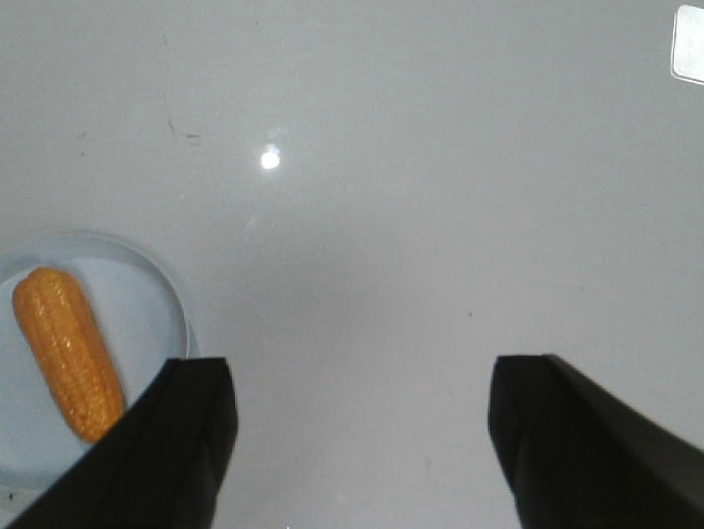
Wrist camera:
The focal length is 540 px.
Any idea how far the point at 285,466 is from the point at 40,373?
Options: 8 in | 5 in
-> 8 in
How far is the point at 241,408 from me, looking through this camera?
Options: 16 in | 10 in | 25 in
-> 16 in
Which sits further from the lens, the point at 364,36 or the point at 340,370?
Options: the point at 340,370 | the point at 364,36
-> the point at 364,36
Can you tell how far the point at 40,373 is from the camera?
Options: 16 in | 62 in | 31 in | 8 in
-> 16 in
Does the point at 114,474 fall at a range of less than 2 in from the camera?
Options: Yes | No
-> No
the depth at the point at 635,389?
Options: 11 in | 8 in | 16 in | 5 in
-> 16 in
